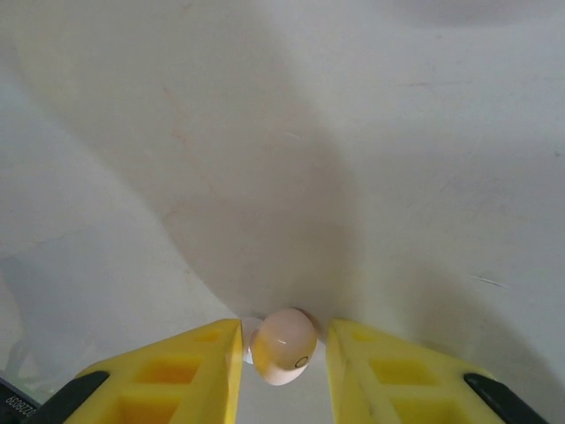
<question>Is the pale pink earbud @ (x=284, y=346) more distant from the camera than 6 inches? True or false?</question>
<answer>False.</answer>
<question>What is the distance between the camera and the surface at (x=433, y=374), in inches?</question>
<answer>2.5 inches.</answer>
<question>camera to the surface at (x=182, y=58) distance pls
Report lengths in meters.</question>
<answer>0.083 meters.</answer>
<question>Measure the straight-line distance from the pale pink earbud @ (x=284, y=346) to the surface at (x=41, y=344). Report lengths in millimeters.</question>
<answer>178 millimeters.</answer>
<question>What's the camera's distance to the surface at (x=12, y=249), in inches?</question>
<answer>6.5 inches.</answer>
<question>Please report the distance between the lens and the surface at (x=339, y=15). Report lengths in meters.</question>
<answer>0.064 meters.</answer>
